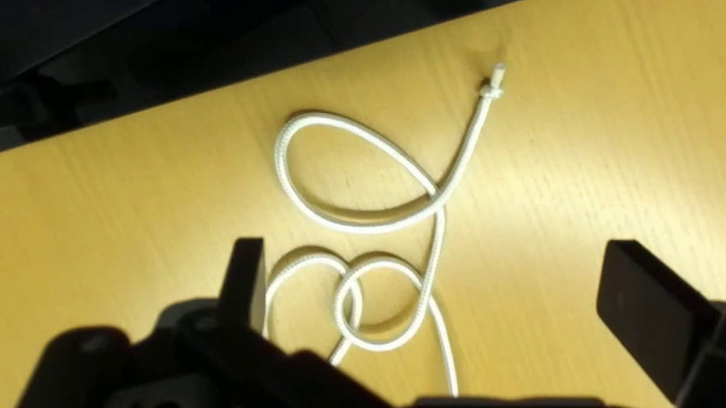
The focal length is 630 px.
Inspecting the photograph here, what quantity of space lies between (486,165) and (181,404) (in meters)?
0.279

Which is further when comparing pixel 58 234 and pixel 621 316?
pixel 58 234

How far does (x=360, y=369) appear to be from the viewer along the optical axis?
0.396m

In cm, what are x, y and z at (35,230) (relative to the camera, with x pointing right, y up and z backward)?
(-19.6, -1.6, -36.4)

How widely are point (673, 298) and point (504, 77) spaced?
238 millimetres

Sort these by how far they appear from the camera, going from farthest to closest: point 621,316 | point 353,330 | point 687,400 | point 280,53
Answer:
point 353,330, point 280,53, point 621,316, point 687,400

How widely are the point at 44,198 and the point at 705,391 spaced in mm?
357

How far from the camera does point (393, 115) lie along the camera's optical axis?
0.356 m

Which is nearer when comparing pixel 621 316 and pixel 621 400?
pixel 621 316

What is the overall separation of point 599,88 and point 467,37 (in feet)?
0.262

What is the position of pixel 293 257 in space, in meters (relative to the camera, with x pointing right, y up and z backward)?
(-0.042, -0.032, -0.376)

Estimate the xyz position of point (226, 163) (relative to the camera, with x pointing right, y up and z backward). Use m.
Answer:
(-0.080, 0.023, -0.359)

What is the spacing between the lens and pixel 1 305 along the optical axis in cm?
37.5

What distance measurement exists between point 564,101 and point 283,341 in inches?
8.59

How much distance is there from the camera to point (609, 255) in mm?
162

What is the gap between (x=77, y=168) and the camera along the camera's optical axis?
35.6 centimetres

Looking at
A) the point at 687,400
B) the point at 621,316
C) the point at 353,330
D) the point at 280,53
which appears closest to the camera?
the point at 687,400

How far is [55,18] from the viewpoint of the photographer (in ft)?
1.053

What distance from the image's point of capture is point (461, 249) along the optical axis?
379mm

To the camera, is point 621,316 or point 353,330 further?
point 353,330

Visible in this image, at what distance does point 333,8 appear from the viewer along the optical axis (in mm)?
338

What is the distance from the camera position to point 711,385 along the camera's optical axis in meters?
0.096

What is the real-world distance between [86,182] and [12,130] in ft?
0.161
